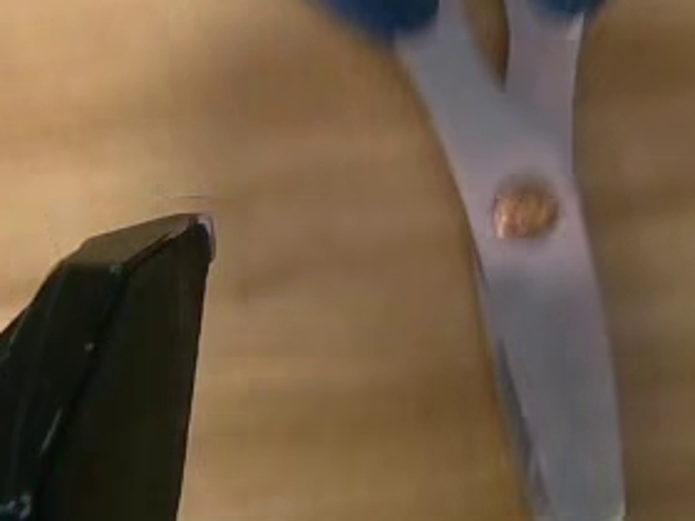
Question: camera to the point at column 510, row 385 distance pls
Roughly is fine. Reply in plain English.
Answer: The point at column 510, row 385 sits 0.14 meters from the camera.

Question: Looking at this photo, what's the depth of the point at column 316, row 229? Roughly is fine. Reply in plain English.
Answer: The point at column 316, row 229 lies at roughly 0.15 meters from the camera.

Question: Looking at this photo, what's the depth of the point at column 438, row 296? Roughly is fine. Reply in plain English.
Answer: From the viewpoint of this photo, the point at column 438, row 296 is 0.15 meters away.

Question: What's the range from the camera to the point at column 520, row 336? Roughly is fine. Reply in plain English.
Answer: The distance between the lens and the point at column 520, row 336 is 0.14 meters.

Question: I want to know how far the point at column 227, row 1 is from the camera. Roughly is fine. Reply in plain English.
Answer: The camera is separated from the point at column 227, row 1 by 0.15 meters.

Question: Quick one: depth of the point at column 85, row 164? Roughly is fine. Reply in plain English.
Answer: Looking through the camera, the point at column 85, row 164 is about 0.15 meters away.

